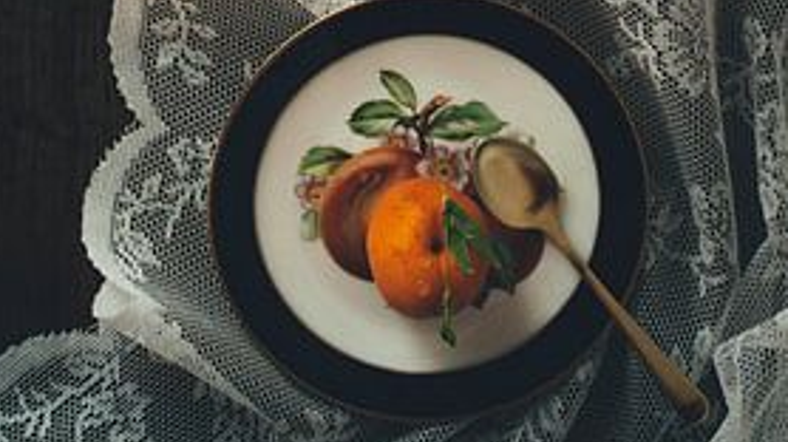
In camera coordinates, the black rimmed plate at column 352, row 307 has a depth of 1.30 m.
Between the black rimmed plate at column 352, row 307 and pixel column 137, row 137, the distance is 0.10 m.
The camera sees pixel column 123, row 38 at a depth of 1.32 m.
